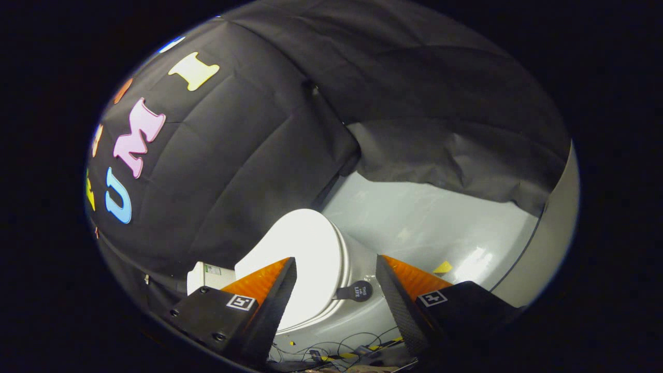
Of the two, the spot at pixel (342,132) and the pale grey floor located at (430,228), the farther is the spot at pixel (342,132).
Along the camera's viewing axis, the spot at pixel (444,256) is 48.4 cm out.
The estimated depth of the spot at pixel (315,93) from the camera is 72.8 cm.
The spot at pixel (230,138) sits 61.7 cm from the camera.
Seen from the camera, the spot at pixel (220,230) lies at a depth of 78.5 cm.
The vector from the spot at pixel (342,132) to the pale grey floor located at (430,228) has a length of 75.0 cm.
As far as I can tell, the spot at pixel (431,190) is 70.9 cm from the camera.
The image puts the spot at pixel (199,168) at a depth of 57.9 cm.
